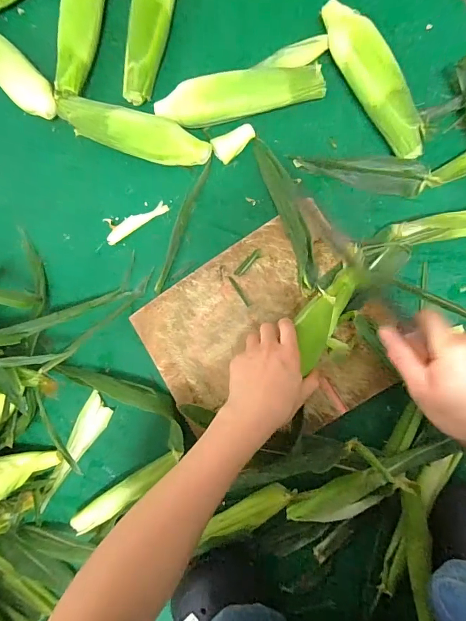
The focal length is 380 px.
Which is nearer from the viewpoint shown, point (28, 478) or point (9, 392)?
point (9, 392)

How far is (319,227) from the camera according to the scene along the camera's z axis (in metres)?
0.484

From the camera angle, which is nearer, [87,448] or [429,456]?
[429,456]

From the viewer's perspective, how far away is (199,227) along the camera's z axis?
1.733 ft

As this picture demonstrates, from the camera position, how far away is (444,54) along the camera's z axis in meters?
0.495

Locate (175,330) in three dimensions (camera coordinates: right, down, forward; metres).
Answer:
(-0.078, 0.027, 0.507)

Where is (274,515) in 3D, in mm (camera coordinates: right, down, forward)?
(50, 249, 457)

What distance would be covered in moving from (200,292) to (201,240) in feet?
0.258

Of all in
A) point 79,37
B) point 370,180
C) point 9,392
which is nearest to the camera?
point 9,392

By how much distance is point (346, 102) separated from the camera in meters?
0.507

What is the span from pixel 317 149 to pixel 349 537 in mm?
498

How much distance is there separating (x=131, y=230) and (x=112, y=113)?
154mm

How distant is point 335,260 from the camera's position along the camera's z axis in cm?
48.0

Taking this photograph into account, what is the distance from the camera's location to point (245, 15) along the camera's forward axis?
0.567 m

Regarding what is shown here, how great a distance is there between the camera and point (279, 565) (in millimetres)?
465

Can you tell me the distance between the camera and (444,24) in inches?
19.63

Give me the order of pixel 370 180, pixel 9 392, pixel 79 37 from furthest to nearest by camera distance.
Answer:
pixel 79 37, pixel 370 180, pixel 9 392

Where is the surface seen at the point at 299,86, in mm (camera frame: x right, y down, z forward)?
(87, -294, 494)

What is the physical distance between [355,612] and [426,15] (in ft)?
2.523

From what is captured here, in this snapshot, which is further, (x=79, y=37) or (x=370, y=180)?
(x=79, y=37)

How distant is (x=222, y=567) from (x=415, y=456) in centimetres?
26.6

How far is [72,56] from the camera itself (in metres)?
0.537

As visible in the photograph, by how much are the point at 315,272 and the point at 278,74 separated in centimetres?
26.2
